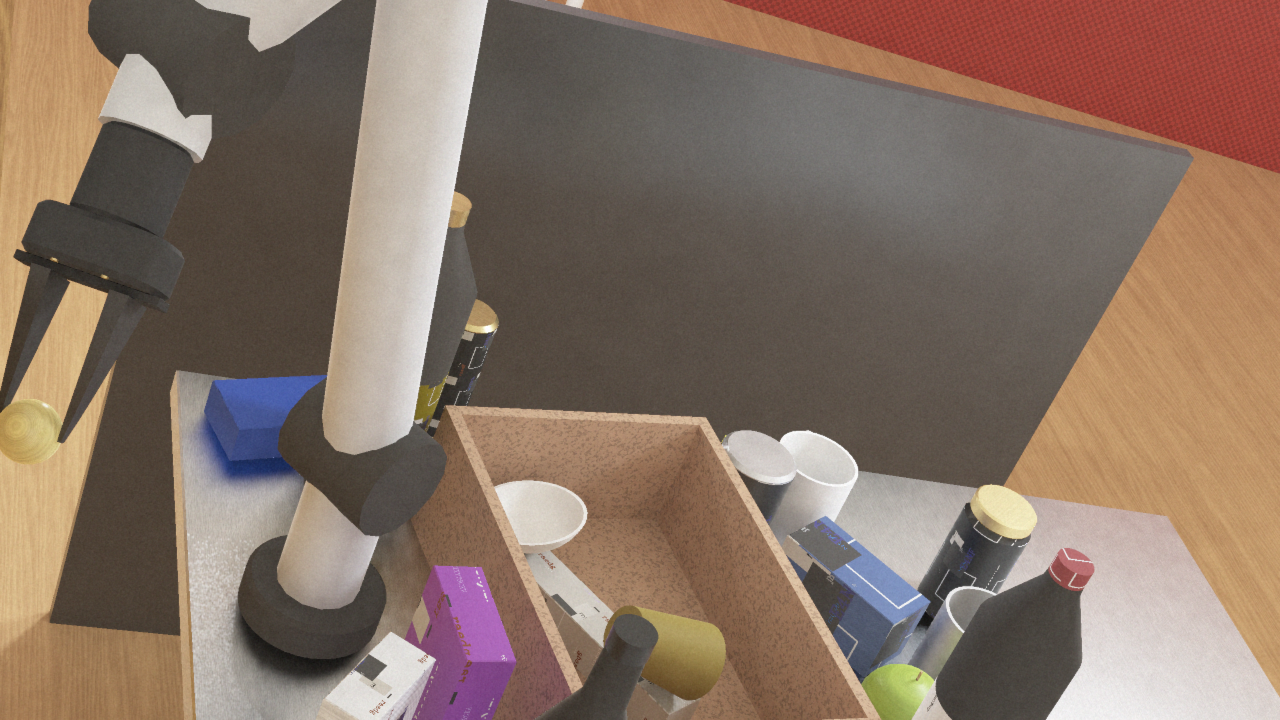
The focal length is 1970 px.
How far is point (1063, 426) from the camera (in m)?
3.572
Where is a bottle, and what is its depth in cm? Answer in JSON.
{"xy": [1016, 650], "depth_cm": 148.1}
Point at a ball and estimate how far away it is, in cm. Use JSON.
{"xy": [29, 431], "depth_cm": 117.5}
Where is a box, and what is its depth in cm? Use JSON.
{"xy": [855, 594], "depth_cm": 176.8}
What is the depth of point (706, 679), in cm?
157.9
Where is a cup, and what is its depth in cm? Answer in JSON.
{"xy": [680, 653], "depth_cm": 156.2}
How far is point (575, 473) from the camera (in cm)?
178.3
